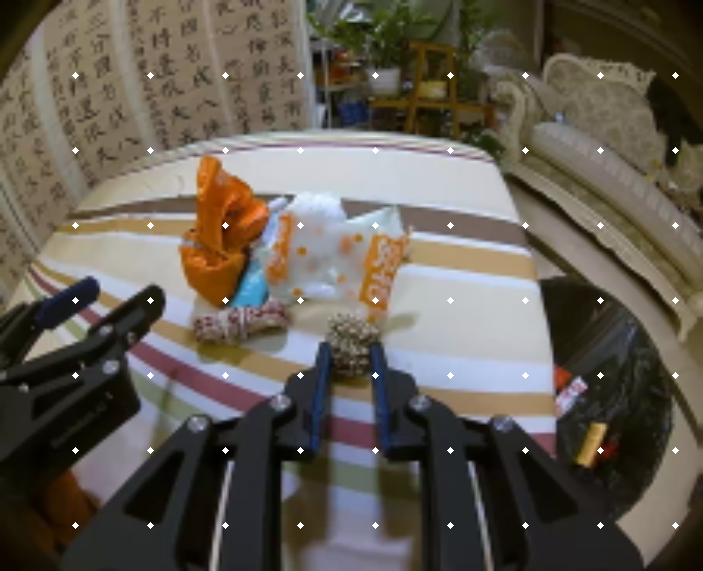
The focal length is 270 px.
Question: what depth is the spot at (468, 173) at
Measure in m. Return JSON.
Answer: {"value_m": 0.242}

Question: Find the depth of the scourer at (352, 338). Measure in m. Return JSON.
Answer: {"value_m": 0.124}

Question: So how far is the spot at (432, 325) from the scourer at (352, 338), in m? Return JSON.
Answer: {"value_m": 0.044}

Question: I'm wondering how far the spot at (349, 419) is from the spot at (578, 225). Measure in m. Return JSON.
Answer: {"value_m": 1.676}

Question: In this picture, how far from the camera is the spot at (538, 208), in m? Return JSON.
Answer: {"value_m": 1.210}

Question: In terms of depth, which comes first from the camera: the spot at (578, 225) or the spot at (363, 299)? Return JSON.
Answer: {"value": "spot at (363, 299)"}

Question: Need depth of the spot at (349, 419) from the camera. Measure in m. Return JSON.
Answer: {"value_m": 0.110}

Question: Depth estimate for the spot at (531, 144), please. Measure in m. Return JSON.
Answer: {"value_m": 1.053}

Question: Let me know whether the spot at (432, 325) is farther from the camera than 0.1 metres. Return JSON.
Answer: {"value": true}

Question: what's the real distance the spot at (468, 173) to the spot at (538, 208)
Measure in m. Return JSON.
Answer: {"value_m": 1.371}

